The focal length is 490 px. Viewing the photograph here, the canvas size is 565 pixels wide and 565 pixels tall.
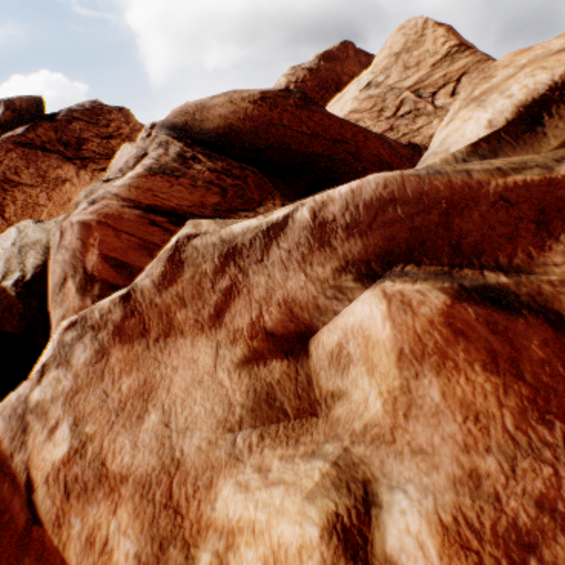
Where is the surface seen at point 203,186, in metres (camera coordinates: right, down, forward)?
(-1.82, -2.25, 11.13)

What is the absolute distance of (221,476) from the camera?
4396 mm

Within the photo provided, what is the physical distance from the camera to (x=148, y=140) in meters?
16.5

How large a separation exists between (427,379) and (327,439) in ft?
3.24

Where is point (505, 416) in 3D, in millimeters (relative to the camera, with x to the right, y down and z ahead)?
(1402, 823, 3196)

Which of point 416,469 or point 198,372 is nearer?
point 416,469

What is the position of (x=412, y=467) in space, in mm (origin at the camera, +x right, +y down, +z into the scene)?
(858, 1199, 3402)

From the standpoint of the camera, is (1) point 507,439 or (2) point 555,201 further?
(2) point 555,201

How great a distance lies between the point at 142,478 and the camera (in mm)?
4597

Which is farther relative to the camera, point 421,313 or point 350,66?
point 350,66

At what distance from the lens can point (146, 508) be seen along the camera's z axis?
4.44 m

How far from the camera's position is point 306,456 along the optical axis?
13.6 ft

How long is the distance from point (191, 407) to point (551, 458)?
3115mm

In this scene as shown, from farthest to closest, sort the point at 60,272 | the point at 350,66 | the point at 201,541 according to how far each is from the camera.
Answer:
the point at 350,66, the point at 60,272, the point at 201,541

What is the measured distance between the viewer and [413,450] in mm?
3410

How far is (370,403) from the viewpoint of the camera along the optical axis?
12.0 ft

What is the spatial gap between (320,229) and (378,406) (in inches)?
64.9

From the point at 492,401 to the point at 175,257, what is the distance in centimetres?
360

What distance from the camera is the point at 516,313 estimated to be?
3383 mm

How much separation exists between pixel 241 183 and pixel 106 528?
8.05 m

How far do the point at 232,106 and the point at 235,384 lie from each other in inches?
368

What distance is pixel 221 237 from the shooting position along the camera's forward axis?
17.4 feet

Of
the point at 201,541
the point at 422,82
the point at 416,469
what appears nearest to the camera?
the point at 416,469
